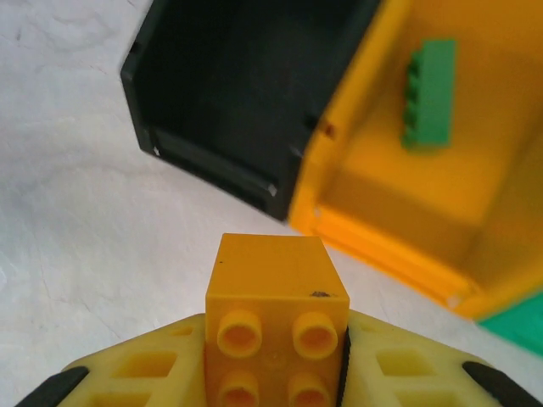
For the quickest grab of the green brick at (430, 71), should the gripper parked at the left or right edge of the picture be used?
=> right
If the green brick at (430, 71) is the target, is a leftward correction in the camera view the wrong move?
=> yes
